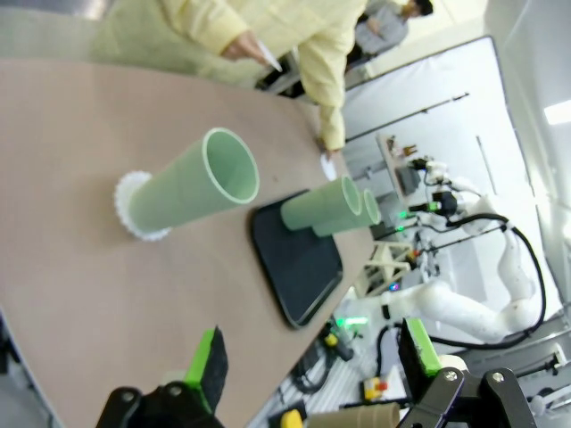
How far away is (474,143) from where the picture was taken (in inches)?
111.13

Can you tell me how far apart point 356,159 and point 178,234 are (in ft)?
9.233

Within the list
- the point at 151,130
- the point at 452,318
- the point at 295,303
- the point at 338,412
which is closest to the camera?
the point at 151,130

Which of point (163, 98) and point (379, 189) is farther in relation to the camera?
point (379, 189)

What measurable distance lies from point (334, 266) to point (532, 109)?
145.20 inches

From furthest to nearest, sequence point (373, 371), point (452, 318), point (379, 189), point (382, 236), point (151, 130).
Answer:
point (379, 189) → point (382, 236) → point (373, 371) → point (452, 318) → point (151, 130)

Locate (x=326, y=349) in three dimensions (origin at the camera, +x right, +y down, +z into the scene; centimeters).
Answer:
(13.0, 41.7, 98.5)

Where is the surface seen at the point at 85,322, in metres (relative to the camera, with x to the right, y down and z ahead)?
(-0.219, 0.113, 0.297)

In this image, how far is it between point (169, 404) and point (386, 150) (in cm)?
241.8

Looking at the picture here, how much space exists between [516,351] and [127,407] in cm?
382.6

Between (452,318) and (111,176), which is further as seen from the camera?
(452,318)

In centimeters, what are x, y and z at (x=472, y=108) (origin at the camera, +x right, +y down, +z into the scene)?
(185.3, -109.9, 272.8)

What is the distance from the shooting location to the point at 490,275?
2335 mm

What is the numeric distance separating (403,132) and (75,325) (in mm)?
3171

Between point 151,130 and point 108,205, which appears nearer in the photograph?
point 108,205

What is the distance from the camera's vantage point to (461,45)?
251.5 cm

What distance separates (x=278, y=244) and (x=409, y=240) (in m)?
2.083

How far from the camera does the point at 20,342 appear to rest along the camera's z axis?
22.4 cm

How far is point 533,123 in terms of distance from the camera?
2961 millimetres

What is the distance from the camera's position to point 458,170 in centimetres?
292.7

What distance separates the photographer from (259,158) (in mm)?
708

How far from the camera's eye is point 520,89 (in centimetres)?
293.1

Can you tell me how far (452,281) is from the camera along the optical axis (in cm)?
247.2
